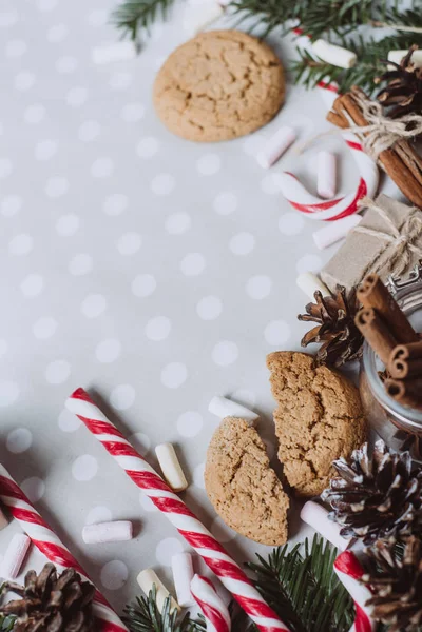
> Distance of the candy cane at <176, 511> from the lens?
0.437 m
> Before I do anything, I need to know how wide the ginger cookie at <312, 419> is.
0.037 m
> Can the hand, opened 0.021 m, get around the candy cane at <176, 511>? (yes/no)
Yes
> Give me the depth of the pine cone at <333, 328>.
0.435 m
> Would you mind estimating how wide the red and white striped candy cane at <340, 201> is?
0.050 m
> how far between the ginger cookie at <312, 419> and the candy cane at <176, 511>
0.071 m
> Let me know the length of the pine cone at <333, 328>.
0.034 m
